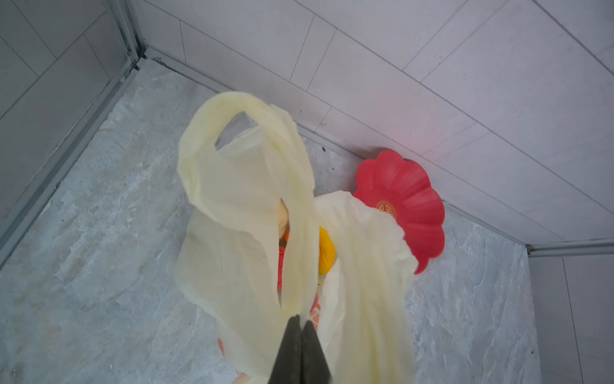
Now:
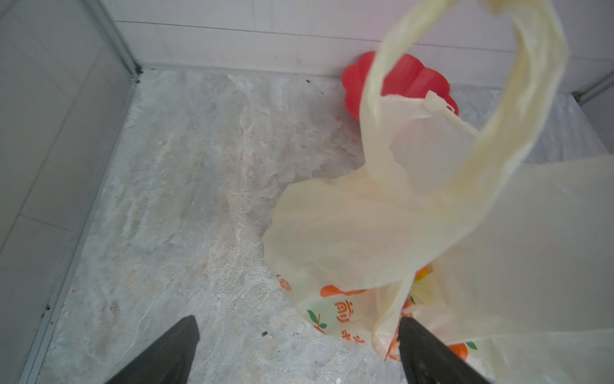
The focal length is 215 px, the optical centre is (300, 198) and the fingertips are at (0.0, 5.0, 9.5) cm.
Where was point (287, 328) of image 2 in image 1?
out of view
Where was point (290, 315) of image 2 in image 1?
out of view
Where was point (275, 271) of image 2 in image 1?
[231, 366]
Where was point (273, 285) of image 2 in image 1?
[219, 381]
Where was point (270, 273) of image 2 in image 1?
[221, 365]
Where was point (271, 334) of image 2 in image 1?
out of view
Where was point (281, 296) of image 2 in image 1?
out of view
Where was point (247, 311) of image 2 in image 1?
out of view
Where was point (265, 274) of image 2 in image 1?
[215, 366]
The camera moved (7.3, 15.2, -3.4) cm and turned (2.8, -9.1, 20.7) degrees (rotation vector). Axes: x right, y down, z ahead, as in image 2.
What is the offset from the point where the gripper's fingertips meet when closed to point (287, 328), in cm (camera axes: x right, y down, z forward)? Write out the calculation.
Same point in image 1: out of view, so can't triangulate
Depth ≈ 32.3 cm
Right of the camera ≈ -1.8 cm
Down from the camera ≈ 18.3 cm
From the fingertips = (right, down, depth) − fingertips = (-1.8, 18.3, 32.3) − (0.0, 5.0, 9.5) = (-1.8, 13.3, 22.8) cm
Between the fingers? no
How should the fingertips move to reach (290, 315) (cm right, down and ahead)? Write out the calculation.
Same point in image 1: out of view, so can't triangulate
Depth ≈ 32.9 cm
Right of the camera ≈ -1.5 cm
Down from the camera ≈ 16.7 cm
From the fingertips = (right, down, depth) − fingertips = (-1.5, 16.7, 32.9) − (0.0, 5.0, 9.5) = (-1.5, 11.7, 23.4) cm
Between the fingers? no
